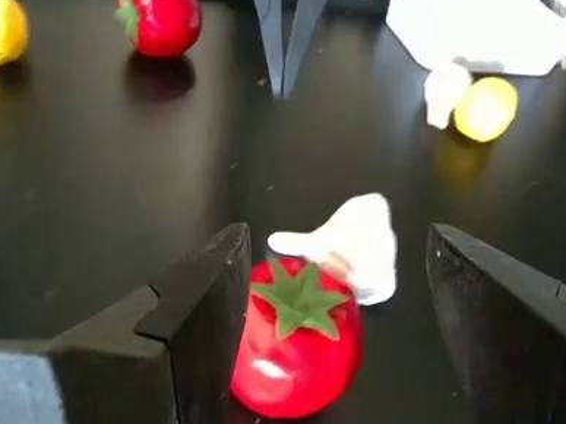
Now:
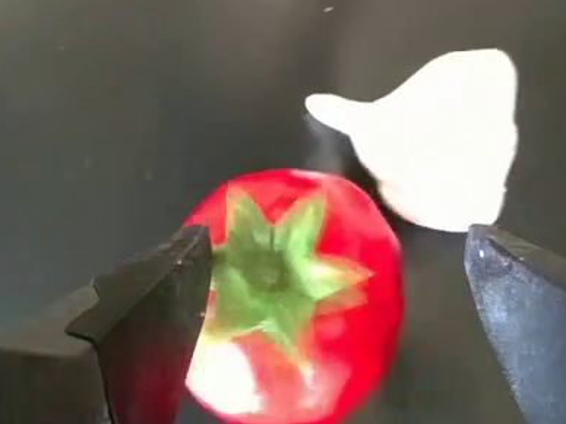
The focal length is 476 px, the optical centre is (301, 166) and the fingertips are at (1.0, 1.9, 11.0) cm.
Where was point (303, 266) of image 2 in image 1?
[315, 296]
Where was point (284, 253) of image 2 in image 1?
[303, 290]
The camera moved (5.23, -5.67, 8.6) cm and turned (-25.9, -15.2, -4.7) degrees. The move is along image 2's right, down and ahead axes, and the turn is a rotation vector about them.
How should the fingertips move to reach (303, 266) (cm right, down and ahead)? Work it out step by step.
Same point in image 1: (315, 296)
Lens distortion: small
Corrected for the turn = (315, 296) rotated by (25.9, 15.2, 4.7) degrees = (444, 83)
Disparity in y = 83 - 266 = -183 px
Pixels from centre = 83 - 166 = -83 px
Depth = (focal length * move down - pixels from centre * move ahead) / disparity = (476 * (-5.67) - (-83) * 8.6) / (-183) = (-2698.92 - (-713.8)) / (-183) = -1985.12 / (-183) = 10.8 cm
Right of the camera = (x - centre x) * depth / focal length = (303 - 301) * 10.8 / 476 = 0.0 cm
Down from the camera = (y - centre y) * depth / focal length = (266 - 166) * 10.8 / 476 = 2.3 cm
Offset = (right, down, depth) - fingertips = (0.0, 2.3, 10.8) - (1.0, 1.9, 11.0) = (-1.0, 0.4, -0.2) cm
Between the fingers? yes
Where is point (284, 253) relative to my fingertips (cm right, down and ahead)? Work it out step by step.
Same point in image 1: (303, 290)
Lens distortion: small
Corrected for the turn = (303, 290) rotated by (25.9, 15.2, 4.7) degrees = (432, 76)
Disparity in y = 76 - 253 = -177 px
Pixels from centre = 76 - 166 = -90 px
Depth = (focal length * move down - pixels from centre * move ahead) / disparity = (476 * (-5.67) - (-90) * 8.6) / (-177) = (-2698.92 - (-774)) / (-177) = -1924.92 / (-177) = 10.9 cm
Right of the camera = (x - centre x) * depth / focal length = (284 - 301) * 10.9 / 476 = -0.4 cm
Down from the camera = (y - centre y) * depth / focal length = (253 - 166) * 10.9 / 476 = 2.0 cm
Offset = (right, down, depth) - fingertips = (-0.4, 2.0, 10.9) - (1.0, 1.9, 11.0) = (-1.4, 0.1, -0.1) cm
Between the fingers? yes
